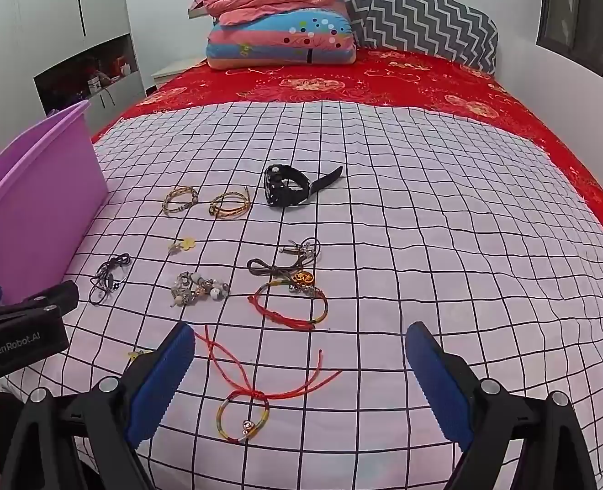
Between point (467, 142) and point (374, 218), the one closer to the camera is point (374, 218).
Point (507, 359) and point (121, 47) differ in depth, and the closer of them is point (507, 359).
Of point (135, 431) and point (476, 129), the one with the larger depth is point (476, 129).
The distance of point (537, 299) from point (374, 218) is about 26.2 centimetres.
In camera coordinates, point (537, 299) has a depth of 27.1 centimetres.
